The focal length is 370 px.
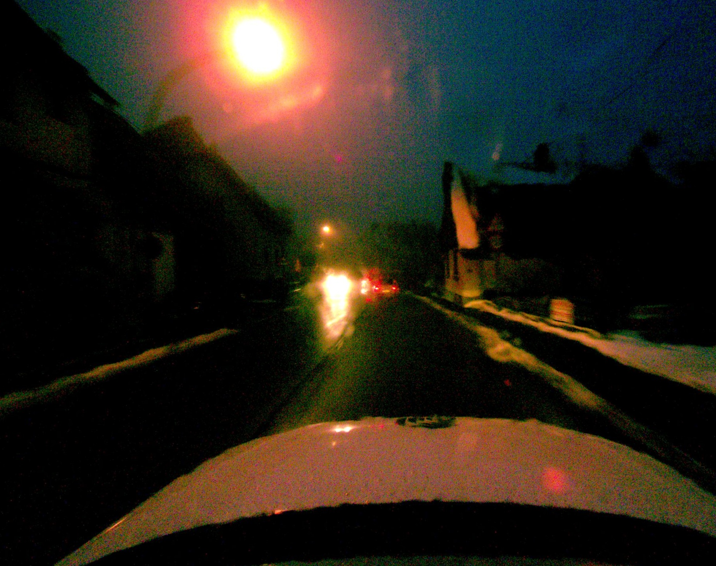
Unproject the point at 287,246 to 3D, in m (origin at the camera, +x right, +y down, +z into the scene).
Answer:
(-4.19, -2.26, 24.26)

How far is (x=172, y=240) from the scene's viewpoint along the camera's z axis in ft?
50.9

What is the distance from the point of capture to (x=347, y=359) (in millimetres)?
7298

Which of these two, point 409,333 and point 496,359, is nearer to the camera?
point 496,359

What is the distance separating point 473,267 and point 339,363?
419 inches

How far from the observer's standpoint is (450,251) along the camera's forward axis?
19.8 metres

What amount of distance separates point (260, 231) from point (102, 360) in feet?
56.7

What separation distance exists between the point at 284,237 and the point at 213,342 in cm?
1442

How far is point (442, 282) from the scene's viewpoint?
2538 centimetres

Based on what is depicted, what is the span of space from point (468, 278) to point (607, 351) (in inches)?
396

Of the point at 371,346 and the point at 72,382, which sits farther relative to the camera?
the point at 371,346

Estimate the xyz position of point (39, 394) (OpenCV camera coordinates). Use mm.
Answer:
(-4418, 1547, 6181)

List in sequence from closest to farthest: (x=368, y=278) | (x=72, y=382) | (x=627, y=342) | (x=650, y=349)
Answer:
(x=650, y=349), (x=627, y=342), (x=72, y=382), (x=368, y=278)

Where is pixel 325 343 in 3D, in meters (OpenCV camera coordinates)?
(-0.70, 1.39, 9.06)

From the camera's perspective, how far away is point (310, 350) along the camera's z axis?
8.15 meters

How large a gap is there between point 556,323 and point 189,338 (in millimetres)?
9519

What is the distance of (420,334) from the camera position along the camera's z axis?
9531mm

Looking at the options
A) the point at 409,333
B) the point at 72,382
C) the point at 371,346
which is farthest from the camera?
the point at 409,333

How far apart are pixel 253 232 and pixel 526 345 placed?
20124mm

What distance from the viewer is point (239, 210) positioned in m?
24.4

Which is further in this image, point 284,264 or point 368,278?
point 368,278

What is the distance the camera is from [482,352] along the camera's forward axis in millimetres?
6971

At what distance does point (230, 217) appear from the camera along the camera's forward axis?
2436 cm
